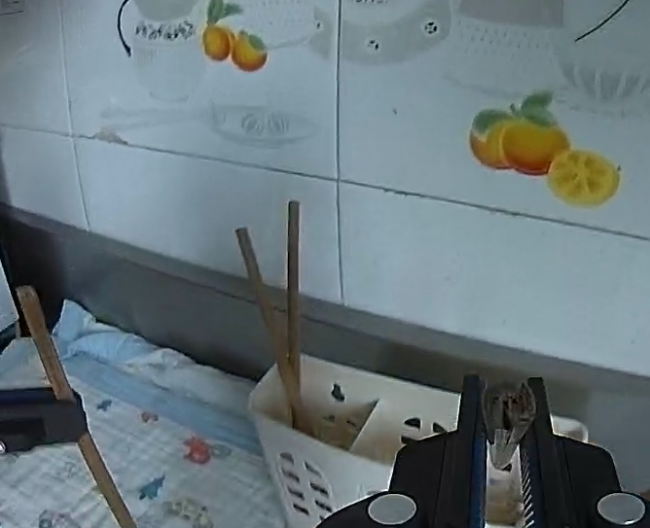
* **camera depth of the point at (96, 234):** 25.2 in
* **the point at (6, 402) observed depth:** 8.2 in
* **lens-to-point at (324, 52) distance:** 15.9 in
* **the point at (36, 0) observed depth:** 21.5 in
